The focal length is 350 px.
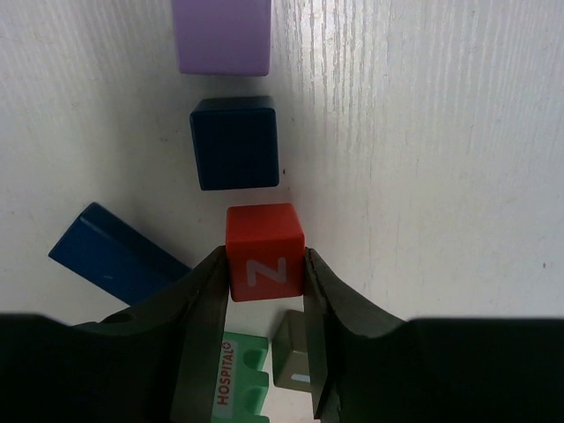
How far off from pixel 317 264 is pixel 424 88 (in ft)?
0.292

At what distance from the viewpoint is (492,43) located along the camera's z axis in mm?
139

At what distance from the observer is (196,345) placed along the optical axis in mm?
88

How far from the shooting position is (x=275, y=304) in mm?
194

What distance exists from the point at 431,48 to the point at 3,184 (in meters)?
0.194

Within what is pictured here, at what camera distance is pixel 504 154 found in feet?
0.527

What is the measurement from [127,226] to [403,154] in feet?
0.439

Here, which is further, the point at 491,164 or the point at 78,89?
the point at 491,164

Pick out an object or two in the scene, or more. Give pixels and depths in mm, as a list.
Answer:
- red cube (264,251): 130 mm
- lilac cube (222,35): 106 mm
- blue brick (115,254): 157 mm
- olive block (295,359): 174 mm
- dark blue cube (235,143): 121 mm
- green block (242,379): 175 mm

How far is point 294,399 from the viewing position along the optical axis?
0.232m

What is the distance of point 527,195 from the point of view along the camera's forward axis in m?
0.171

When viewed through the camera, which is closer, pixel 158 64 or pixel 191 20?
pixel 191 20

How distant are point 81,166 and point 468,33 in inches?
6.77

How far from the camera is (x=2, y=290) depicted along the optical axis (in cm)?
17.9

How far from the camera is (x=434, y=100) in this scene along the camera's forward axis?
0.485 ft

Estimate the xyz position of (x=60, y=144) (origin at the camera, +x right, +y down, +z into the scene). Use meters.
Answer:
(-0.096, -0.031, 0.147)

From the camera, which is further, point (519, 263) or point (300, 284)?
point (519, 263)

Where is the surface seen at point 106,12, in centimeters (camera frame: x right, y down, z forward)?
(-6.5, -7.6, 12.7)
